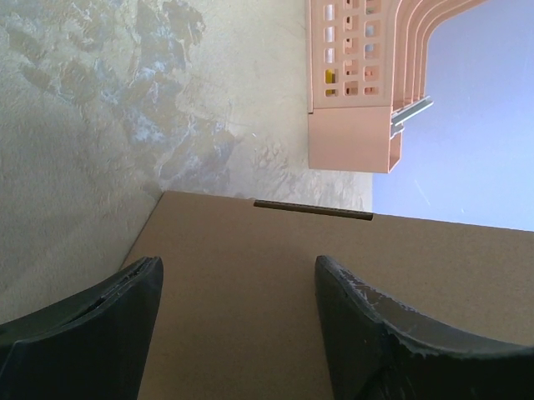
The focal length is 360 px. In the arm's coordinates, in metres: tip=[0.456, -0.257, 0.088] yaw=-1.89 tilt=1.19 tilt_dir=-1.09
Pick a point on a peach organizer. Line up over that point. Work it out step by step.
Peach organizer: at (369, 35)
Going straight down, the gripper lands at: (112, 242)
Gap right in the picture ≈ 0.251 m
Gap up in the picture ≈ 0.168 m
Picture right, in the arm's axes = (cos(yaw), sin(yaw)) = (cos(-1.89), sin(-1.89)) = (-0.314, -0.949)
Picture up, in the arm's axes = (-sin(yaw), cos(yaw)) = (0.949, -0.314)
Move = gap right × picture right + gap up × picture up = 0.251 × (-0.314, -0.949) + 0.168 × (0.949, -0.314) = (0.081, -0.291) m
New position = tip + move = (0.456, -0.257) + (0.081, -0.291) = (0.537, -0.548) m
Distance to move = √(0.081² + (-0.291)²) = 0.302 m
Lined up to begin with (within 0.02 m)? 0.302 ≥ 0.02, so no
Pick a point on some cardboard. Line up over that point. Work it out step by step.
Cardboard: at (236, 349)
Going straight down, the gripper lands at: (112, 242)
Gap right in the picture ≈ -0.006 m (as if seen from straight overhead; perspective puts the point's pixel right of the landing spot)
Gap up in the picture ≈ -0.033 m
Picture right, in the arm's axes = (cos(yaw), sin(yaw)) = (cos(-1.89), sin(-1.89)) = (-0.314, -0.949)
Picture up, in the arm's axes = (-sin(yaw), cos(yaw)) = (0.949, -0.314)
Move = gap right × picture right + gap up × picture up = -0.006 × (-0.314, -0.949) + (-0.033) × (0.949, -0.314) = (-0.029, 0.016) m
New position = tip + move = (0.456, -0.257) + (-0.029, 0.016) = (0.427, -0.241) m
Distance to move = √((-0.029)² + 0.016²) = 0.033 m
Lined up to begin with (within 0.02 m)? 0.033 ≥ 0.02, so no
